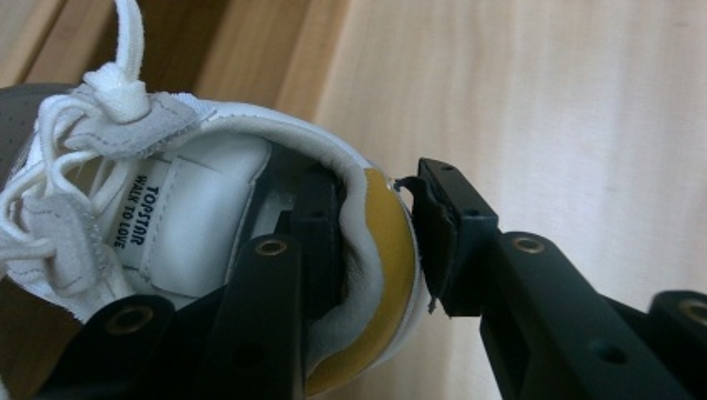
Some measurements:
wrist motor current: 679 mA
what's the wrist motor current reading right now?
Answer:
679 mA
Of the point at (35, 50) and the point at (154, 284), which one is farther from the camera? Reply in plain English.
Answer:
The point at (35, 50).
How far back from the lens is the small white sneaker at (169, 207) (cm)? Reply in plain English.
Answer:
Depth: 10.9 cm.
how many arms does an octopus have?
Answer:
an octopus has eight arms.
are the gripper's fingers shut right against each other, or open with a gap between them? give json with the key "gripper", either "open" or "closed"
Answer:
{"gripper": "open"}
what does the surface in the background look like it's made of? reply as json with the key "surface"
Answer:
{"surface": "wood"}
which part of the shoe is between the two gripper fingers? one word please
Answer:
heel
